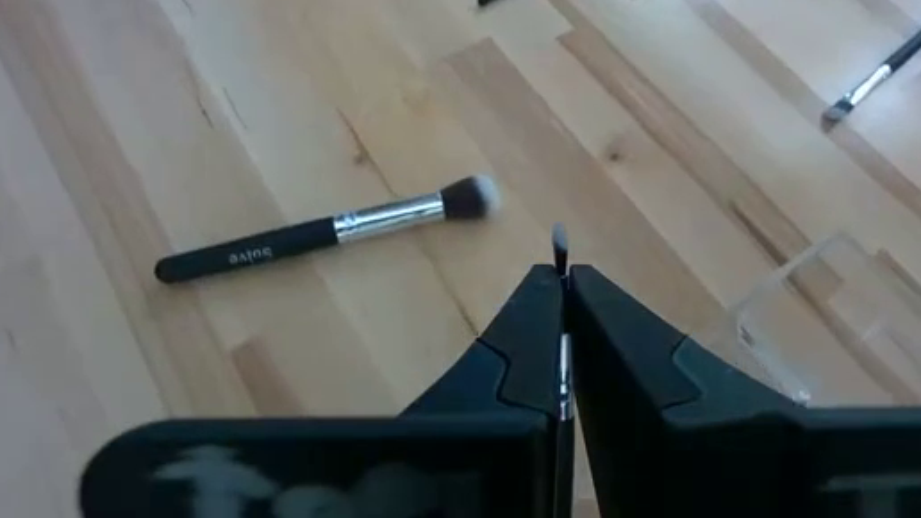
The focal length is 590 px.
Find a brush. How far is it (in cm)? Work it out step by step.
Pixel: (468, 200)
Edges: (156, 265), (497, 193)
Size in pixels = √((497 − 156)² + (265 − 193)²) = 349 px
True size ≈ 13.9 cm
Depth = focal length × true size / size in pixels = 590 × 13.9 / 349 = 23.5 cm
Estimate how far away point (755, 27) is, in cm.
33.6
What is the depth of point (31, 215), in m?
0.239
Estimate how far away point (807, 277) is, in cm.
26.6
